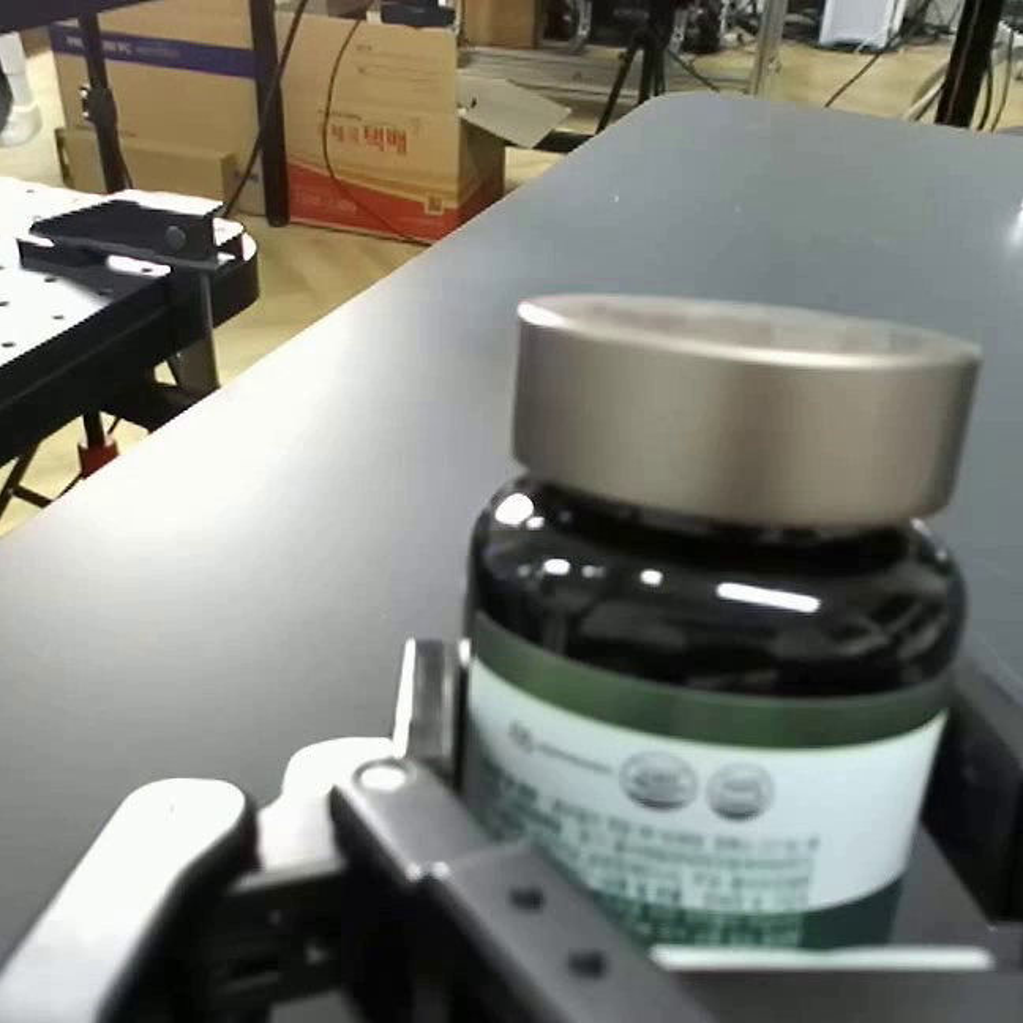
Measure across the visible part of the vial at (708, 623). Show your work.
True size ~ 5.6 cm
Opposite edges: (469, 610), (961, 637)
Apparent size = sqrt((961 - 469)**2 + (637 - 610)**2) = 493 px
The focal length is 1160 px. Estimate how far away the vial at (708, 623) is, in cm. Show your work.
Distance from the camera = focal length * true size / apparent size = 1160 * 5.6 / 493 = 13.2 cm
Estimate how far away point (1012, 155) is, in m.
0.73
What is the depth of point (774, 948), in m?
0.13
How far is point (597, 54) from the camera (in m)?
4.16
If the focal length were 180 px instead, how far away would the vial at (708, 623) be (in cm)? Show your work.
Distance from the camera = focal length * true size / apparent size = 180 * 5.6 / 493 = 2.0 cm
